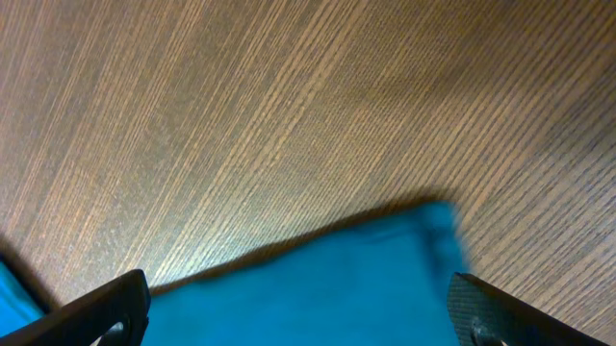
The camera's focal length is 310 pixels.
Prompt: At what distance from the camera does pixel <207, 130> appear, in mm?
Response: 195 millimetres.

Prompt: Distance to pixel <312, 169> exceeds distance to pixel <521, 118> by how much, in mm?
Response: About 35 millimetres.

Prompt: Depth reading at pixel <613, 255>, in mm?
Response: About 135 millimetres.

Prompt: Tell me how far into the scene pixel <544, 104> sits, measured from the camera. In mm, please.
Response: It's roughly 137 millimetres from the lens.

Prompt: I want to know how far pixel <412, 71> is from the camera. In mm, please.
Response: Depth: 153 millimetres.

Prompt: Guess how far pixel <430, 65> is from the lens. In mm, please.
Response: About 150 millimetres.

